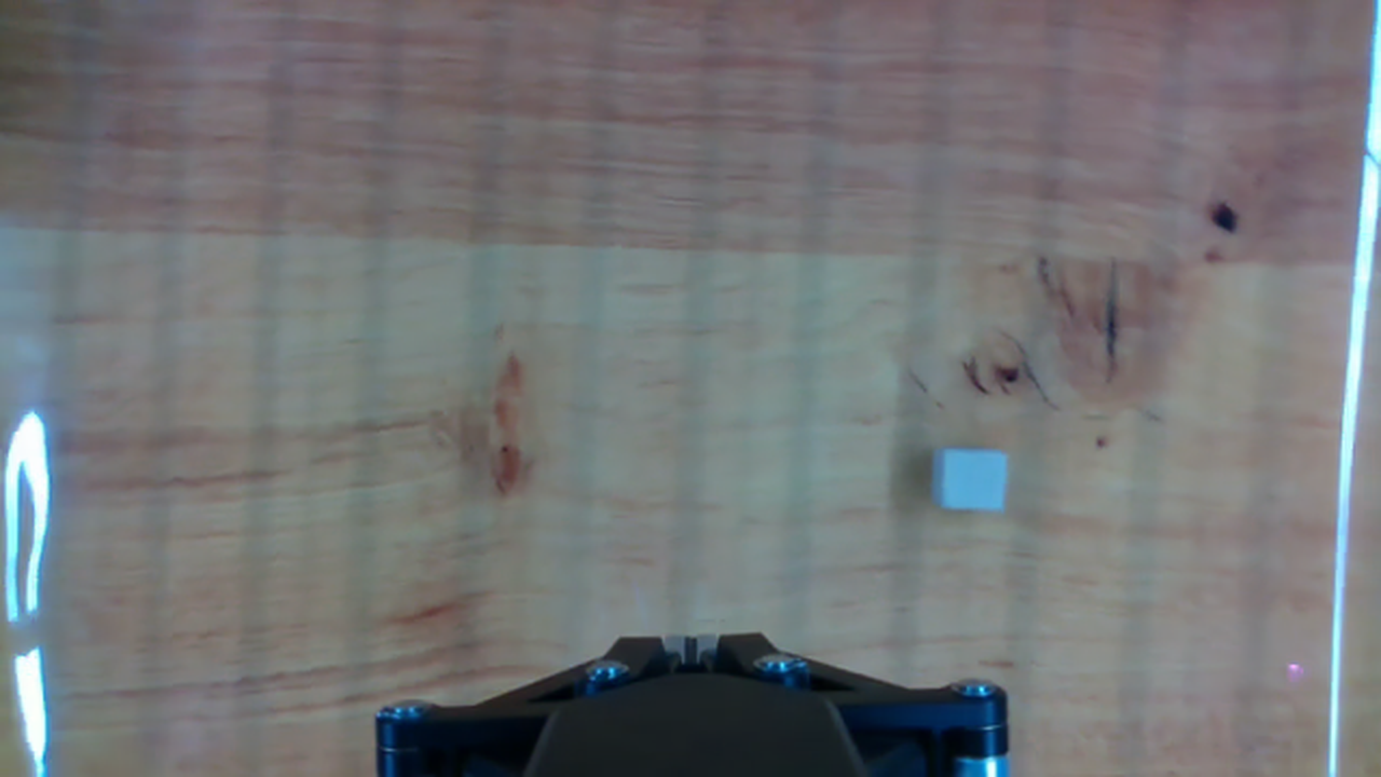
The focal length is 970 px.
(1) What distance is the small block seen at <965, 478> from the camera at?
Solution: 330 millimeters.
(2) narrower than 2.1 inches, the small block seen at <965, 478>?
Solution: Yes.
